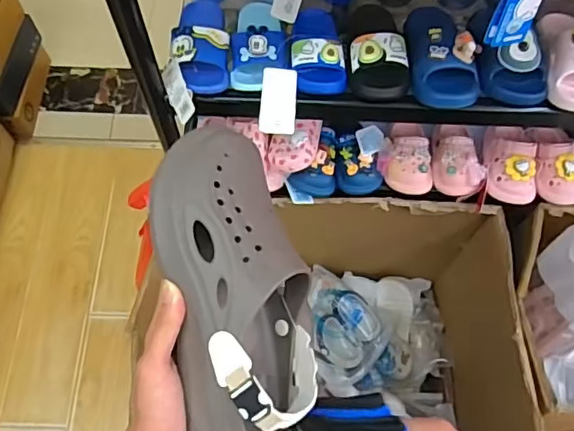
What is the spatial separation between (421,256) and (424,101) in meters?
0.629

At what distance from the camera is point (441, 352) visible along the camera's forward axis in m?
1.341

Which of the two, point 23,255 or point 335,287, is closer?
point 335,287

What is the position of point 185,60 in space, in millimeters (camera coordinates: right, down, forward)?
(-144, -220, 773)

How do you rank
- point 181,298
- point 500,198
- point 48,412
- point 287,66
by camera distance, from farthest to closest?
point 48,412 → point 500,198 → point 287,66 → point 181,298

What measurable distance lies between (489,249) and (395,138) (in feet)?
0.898

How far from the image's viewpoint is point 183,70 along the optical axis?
2.525 ft

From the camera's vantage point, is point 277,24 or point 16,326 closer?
point 277,24

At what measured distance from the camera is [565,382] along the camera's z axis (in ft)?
3.290

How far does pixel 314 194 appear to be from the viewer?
981mm

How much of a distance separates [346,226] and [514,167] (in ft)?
1.624

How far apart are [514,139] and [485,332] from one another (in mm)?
362

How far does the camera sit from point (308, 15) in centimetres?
85.6

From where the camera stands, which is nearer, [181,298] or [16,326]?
[181,298]

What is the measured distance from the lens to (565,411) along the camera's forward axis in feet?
2.734

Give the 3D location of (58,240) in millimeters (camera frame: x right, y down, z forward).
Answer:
(-728, 80, 1738)

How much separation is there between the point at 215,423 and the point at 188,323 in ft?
0.250

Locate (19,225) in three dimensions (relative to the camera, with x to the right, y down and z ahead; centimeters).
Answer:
(-85.4, 3.1, 174.4)

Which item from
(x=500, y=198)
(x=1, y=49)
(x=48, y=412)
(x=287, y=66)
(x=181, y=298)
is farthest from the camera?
(x=1, y=49)

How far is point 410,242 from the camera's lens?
132.4 centimetres

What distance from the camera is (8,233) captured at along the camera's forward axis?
5.673 feet

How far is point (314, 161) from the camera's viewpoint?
939mm

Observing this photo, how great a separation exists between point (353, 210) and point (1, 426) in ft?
3.674
